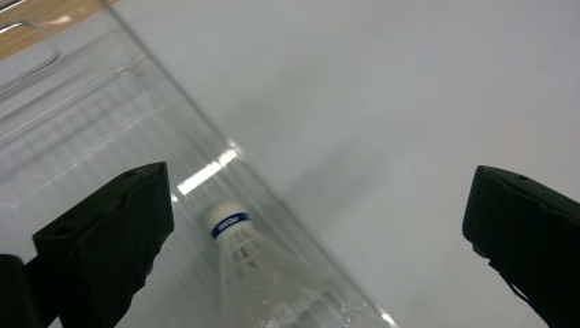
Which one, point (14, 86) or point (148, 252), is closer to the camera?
point (148, 252)

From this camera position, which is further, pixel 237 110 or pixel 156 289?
pixel 237 110

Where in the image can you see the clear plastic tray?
(82, 103)

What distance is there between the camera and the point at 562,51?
271 millimetres

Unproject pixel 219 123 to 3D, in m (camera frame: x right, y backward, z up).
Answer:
(-0.053, -0.222, 0.030)

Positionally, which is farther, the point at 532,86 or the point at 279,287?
the point at 532,86

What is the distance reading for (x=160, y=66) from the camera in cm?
23.3

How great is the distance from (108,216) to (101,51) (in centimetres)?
22.7

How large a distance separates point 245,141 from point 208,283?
0.326ft

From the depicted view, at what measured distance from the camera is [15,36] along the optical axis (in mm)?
232

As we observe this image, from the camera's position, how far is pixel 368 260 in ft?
0.655

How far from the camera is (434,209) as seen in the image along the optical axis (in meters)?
0.214

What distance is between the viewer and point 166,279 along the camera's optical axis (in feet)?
0.608

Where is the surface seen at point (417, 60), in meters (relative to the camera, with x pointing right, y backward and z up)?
(0.110, -0.255, 0.089)

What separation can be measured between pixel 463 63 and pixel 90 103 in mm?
305

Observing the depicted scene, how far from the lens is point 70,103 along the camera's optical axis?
0.716 feet

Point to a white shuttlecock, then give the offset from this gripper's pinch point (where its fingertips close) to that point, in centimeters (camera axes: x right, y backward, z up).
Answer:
[244,252], offset (-3.9, -7.9, -5.0)

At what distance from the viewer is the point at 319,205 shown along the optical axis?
0.684ft

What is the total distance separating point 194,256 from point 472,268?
0.618 ft
